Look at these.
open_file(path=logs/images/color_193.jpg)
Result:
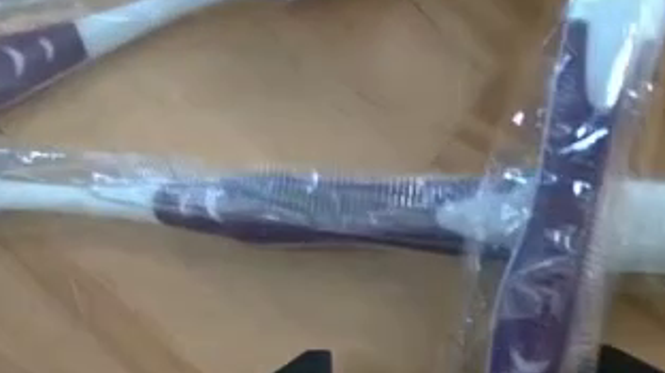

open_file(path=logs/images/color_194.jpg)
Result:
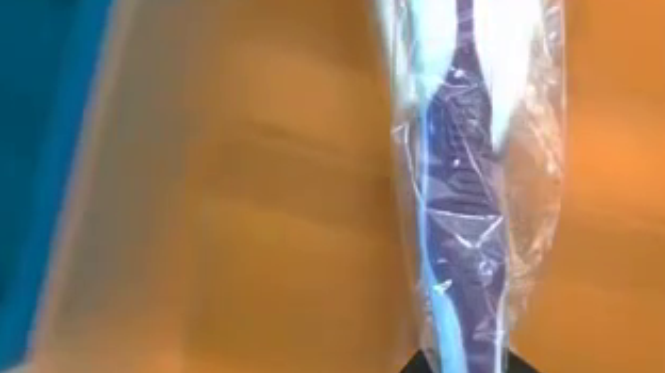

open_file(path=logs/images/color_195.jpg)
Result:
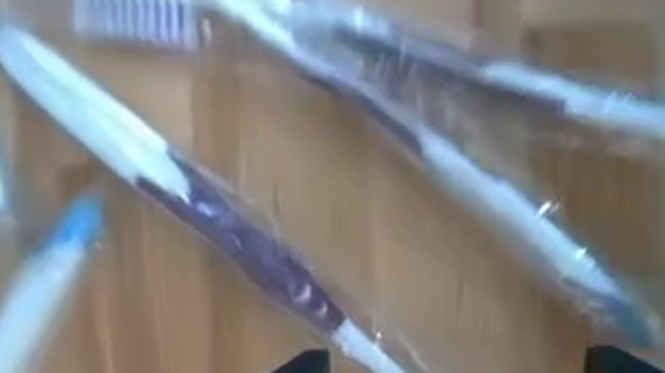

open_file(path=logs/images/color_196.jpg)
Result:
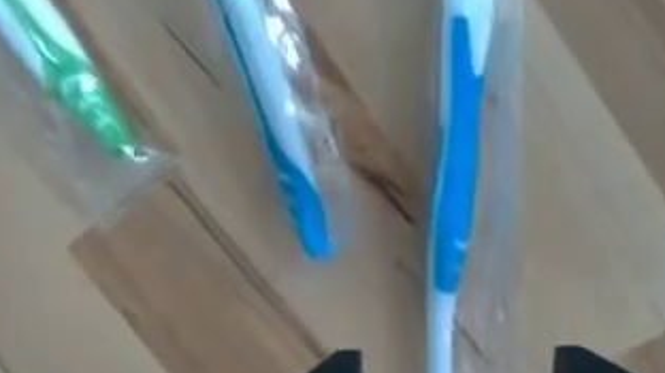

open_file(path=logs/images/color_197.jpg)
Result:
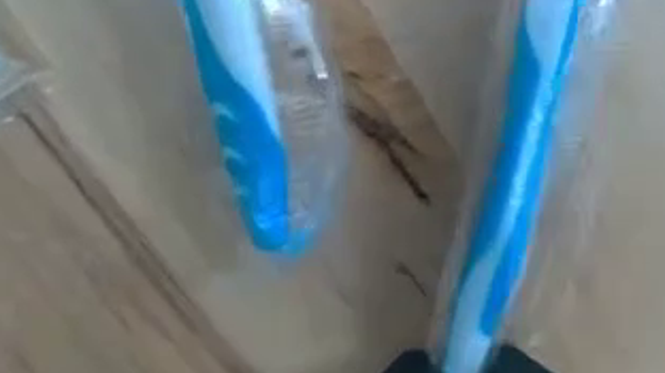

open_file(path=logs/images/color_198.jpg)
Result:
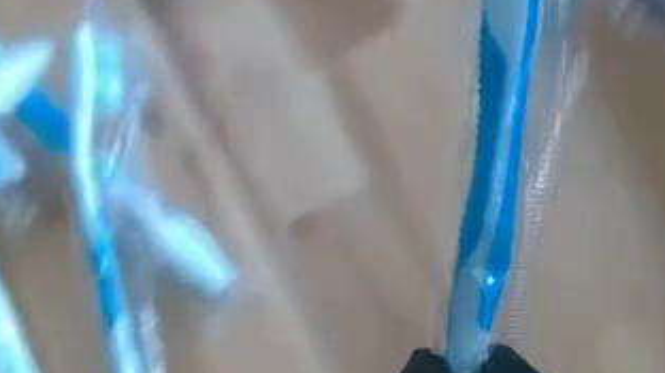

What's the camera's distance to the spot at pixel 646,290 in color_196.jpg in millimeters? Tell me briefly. 151 mm.
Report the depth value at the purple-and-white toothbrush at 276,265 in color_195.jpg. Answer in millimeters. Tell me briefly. It's roughly 176 mm from the lens.
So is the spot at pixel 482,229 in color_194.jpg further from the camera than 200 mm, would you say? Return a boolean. False
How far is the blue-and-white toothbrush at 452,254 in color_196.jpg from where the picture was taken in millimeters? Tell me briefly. Maybe 154 mm.
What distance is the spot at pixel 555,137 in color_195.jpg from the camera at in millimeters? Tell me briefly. Somewhere near 180 mm.
